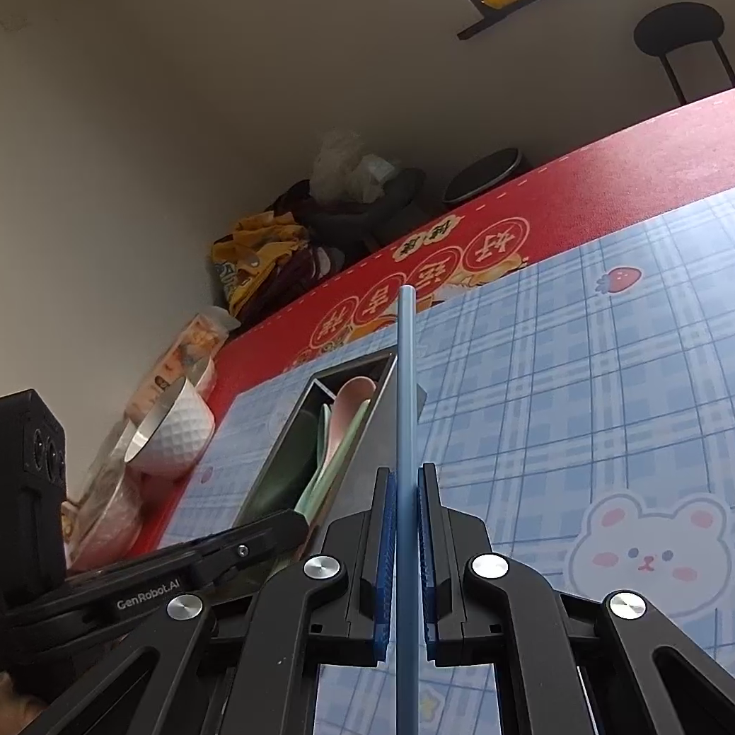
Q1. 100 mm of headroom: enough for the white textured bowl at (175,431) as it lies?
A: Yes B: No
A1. A

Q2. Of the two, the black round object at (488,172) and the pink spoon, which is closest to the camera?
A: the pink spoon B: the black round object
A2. A

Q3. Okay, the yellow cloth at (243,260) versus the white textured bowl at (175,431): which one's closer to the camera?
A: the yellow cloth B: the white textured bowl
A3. B

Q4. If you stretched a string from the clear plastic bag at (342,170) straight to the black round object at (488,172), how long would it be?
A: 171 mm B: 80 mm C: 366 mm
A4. C

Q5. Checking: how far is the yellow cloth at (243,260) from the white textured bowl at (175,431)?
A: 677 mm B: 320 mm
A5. A

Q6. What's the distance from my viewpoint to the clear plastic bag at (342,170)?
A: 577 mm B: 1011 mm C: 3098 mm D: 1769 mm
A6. B

